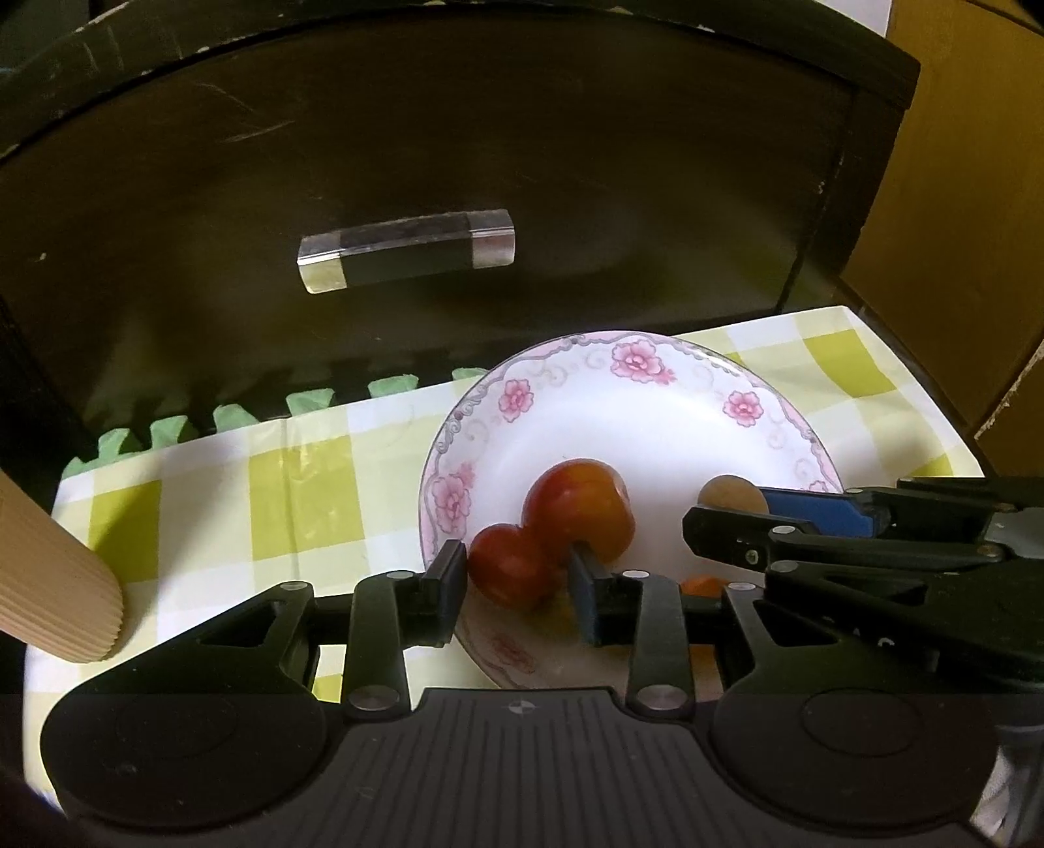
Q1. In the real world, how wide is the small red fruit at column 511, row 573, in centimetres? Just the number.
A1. 2.7

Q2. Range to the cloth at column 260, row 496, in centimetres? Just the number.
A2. 20.9

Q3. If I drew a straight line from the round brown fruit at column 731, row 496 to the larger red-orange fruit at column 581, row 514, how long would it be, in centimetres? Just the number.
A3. 5.7

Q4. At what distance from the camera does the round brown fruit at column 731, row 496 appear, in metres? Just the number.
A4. 0.167

